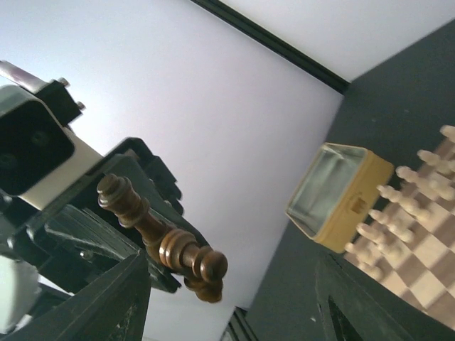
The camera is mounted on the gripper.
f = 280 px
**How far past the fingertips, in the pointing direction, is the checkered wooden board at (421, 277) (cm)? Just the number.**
15.2

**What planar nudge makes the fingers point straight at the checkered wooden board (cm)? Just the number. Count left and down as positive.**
-20.9, 16.3

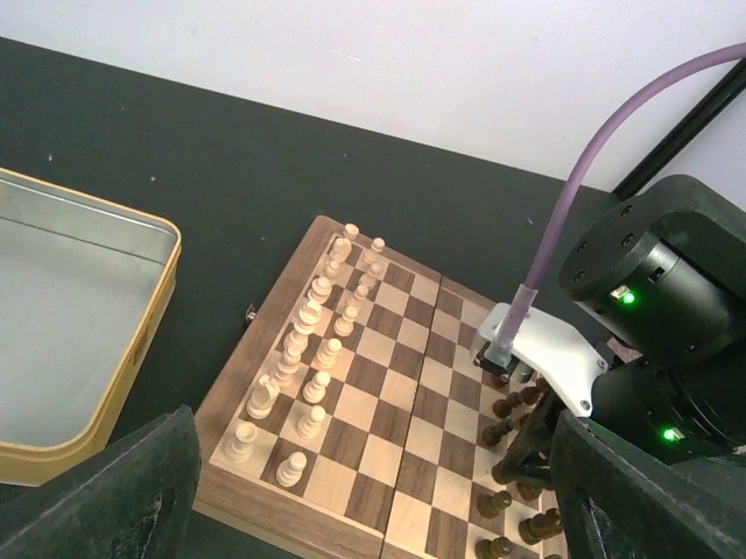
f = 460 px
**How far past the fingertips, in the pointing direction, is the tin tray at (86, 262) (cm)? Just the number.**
25.3

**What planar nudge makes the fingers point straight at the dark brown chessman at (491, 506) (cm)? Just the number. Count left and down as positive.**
-8.0, 21.1

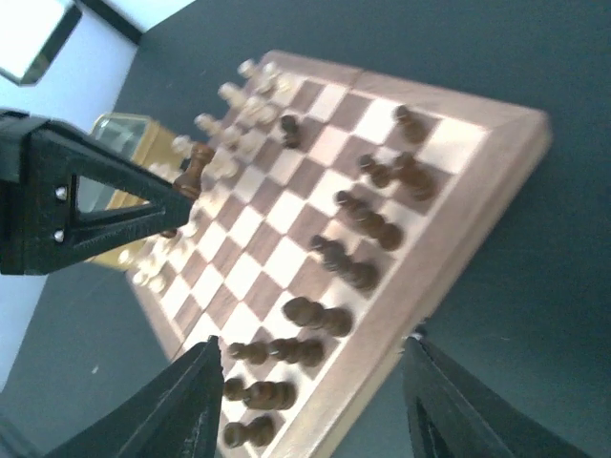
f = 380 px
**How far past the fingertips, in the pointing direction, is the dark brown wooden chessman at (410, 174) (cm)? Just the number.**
12.9

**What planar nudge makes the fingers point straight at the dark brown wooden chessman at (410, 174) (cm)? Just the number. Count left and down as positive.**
-5.5, -0.9

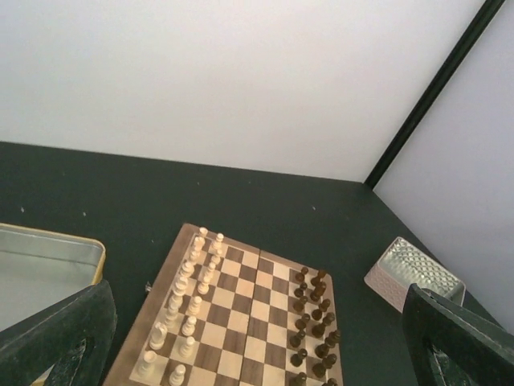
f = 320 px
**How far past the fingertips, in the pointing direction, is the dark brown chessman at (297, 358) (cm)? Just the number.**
21.2

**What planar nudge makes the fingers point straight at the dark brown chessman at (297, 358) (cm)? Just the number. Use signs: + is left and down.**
-4.9, 30.6

